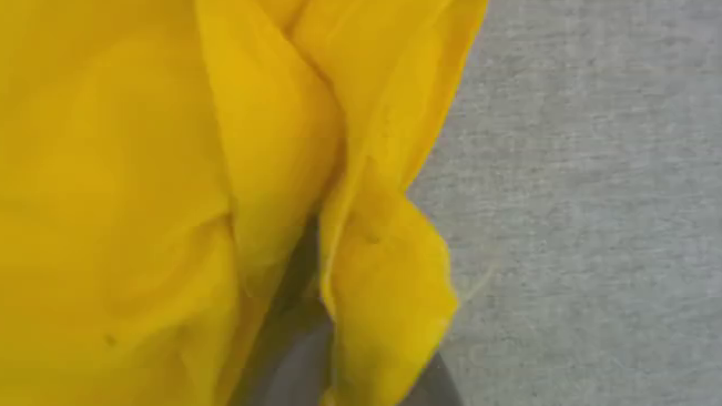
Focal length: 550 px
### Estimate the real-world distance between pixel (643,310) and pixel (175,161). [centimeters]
10.1 cm.

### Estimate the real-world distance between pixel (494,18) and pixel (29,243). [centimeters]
9.4 cm.

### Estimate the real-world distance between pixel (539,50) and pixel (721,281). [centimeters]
6.7 cm.

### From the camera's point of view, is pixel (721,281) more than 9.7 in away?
No.

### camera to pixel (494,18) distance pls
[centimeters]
10.4 cm.

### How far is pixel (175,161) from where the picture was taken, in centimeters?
9.5 cm.

